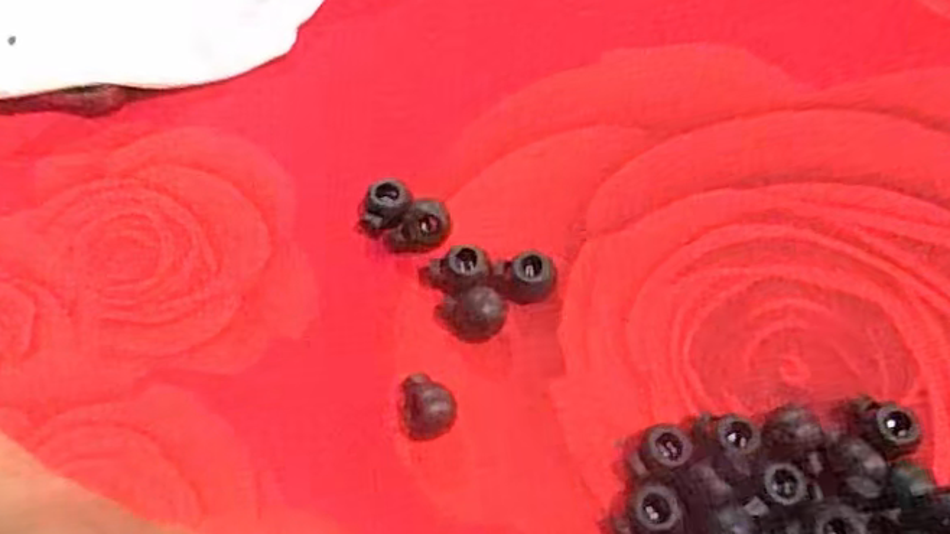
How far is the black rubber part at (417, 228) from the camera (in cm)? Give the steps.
Opposite edges: (386, 232), (450, 232)
Real size ≈ 2.1 cm
Size in pixels = 450 − 386 = 64 px
Focal length ≈ 870 px
Depth = focal length × real size / size in pixels = 870 × 2.1 / 64 = 28.5 cm
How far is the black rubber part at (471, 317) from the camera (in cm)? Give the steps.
Opposite edges: (434, 313), (507, 313)
Real size ≈ 2.2 cm
Size in pixels = 507 − 434 = 73 px
Depth = focal length × real size / size in pixels = 870 × 2.2 / 73 = 26.2 cm
